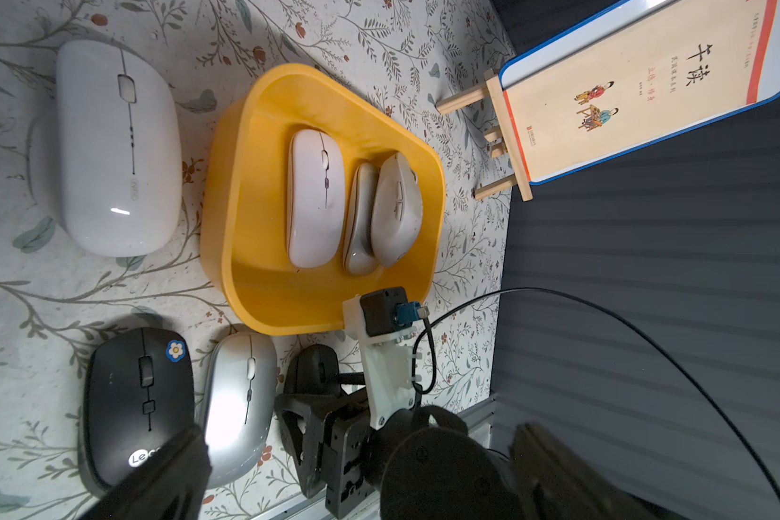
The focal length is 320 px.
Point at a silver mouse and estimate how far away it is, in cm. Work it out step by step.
Location: (240, 392)
Endpoints: (234, 479), (244, 332)
Size in the image = sqrt((244 - 234)**2 + (479 - 332)**2) = 147 px
Actual size ~ 10.7 cm
Depth = focal length * actual size / size in the image = 320 * 10.7 / 147 = 23.3 cm
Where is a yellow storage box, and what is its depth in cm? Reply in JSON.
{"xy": [246, 207], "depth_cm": 25.0}
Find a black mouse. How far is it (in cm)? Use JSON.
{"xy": [139, 386], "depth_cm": 18.5}
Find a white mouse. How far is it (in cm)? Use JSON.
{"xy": [120, 151], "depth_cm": 16.7}
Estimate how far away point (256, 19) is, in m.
0.25
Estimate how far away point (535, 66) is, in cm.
39.2
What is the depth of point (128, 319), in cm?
20.0
